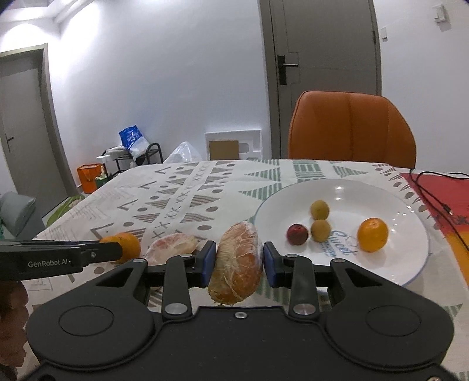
Question: From the camera's view, does putting your hand on the right side of the red fruit at (297, 233) and pushing move the red fruit at (297, 233) toward the orange at (372, 236)?
Answer: No.

Question: If the image centre were the origin and the x-axis pointed left, would the orange at (372, 236)'s x value be positive or negative?
Answer: Negative.

